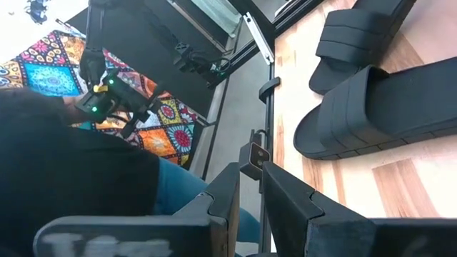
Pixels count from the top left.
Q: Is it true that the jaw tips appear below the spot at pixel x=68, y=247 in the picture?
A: No
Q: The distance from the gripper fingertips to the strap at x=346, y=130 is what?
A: About 18.4 centimeters
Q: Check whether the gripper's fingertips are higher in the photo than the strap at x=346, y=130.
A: No
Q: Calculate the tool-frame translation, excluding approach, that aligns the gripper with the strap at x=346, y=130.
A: Right by 11.7 centimeters, down by 3.4 centimeters
